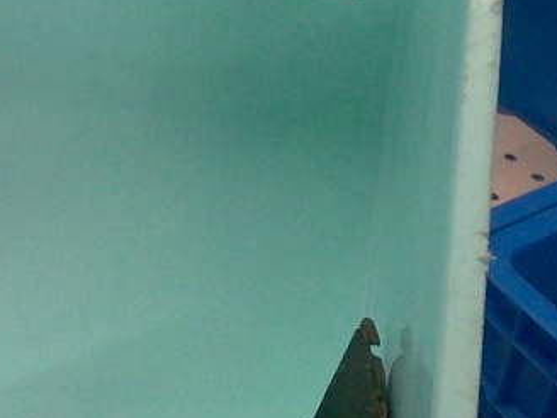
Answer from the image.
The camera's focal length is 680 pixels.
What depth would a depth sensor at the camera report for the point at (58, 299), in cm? 17.2 cm
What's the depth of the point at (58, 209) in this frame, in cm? 17.9 cm
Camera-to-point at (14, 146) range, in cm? 18.5 cm
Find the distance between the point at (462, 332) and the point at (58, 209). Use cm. 13.3 cm
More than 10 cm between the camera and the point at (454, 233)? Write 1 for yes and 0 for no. 0
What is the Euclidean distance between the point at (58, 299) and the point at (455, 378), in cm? 12.7 cm
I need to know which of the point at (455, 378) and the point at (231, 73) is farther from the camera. the point at (231, 73)
